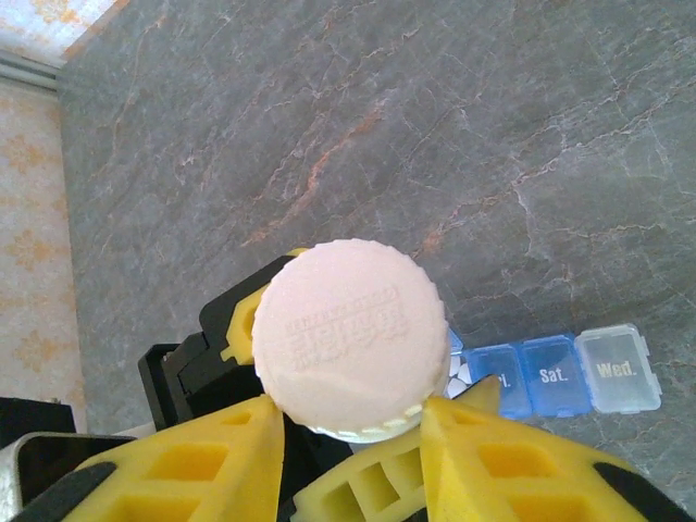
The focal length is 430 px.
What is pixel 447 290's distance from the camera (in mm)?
276

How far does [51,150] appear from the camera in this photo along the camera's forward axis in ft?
2.111

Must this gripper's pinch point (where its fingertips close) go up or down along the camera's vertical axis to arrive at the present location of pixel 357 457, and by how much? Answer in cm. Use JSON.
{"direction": "down", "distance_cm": 1.9}

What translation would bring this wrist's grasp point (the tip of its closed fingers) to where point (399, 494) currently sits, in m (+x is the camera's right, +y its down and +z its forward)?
(0.012, 0.026, 0.015)

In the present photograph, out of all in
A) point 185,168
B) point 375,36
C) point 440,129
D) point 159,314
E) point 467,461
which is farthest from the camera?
point 159,314

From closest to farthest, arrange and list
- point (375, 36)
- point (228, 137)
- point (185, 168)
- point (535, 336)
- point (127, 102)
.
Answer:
point (535, 336) < point (375, 36) < point (228, 137) < point (185, 168) < point (127, 102)

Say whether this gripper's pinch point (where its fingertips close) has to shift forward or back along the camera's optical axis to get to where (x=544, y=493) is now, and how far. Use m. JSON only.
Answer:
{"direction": "back", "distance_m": 0.036}

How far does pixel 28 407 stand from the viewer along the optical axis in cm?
10.2

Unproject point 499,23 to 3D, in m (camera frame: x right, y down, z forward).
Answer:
(0.088, -0.141, 0.253)

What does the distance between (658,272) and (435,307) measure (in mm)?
186

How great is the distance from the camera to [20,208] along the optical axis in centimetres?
60.1

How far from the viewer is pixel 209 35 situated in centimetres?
41.0

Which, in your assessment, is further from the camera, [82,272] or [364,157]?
[82,272]

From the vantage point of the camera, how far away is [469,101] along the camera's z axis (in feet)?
0.870

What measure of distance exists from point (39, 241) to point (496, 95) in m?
0.655

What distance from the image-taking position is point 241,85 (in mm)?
385

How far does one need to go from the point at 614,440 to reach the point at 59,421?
249mm

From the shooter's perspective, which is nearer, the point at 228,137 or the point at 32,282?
the point at 228,137

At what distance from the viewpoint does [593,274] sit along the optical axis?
0.748 feet

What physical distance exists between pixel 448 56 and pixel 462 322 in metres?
0.171

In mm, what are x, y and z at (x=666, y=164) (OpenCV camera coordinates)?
(156, -46, 209)

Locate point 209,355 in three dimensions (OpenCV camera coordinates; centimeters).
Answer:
(-4.7, 3.2, 13.8)

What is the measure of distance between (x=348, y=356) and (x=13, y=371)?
0.678 meters

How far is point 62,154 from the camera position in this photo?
60.4 centimetres

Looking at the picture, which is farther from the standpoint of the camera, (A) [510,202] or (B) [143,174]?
(B) [143,174]

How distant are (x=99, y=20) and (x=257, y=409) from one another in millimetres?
640

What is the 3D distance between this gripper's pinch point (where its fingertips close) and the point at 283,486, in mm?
67
